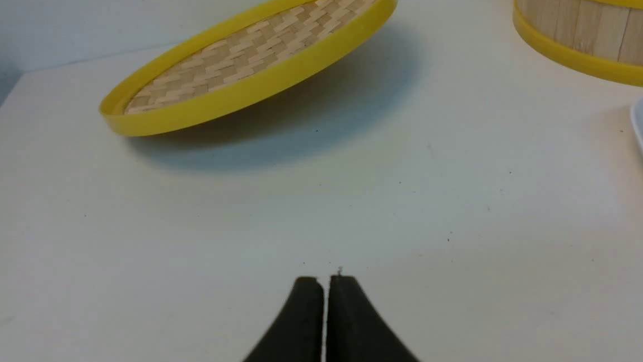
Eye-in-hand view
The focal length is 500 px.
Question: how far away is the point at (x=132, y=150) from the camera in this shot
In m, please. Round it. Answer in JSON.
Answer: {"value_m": 0.41}

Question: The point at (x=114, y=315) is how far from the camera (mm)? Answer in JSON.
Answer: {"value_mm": 286}

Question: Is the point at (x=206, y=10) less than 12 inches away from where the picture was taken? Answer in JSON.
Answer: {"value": false}

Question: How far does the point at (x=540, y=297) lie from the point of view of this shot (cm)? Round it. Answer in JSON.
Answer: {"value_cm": 25}

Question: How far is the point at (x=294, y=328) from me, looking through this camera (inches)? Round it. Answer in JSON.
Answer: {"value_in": 4}

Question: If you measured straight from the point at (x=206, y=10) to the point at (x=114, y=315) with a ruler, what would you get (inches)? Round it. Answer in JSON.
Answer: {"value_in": 15}

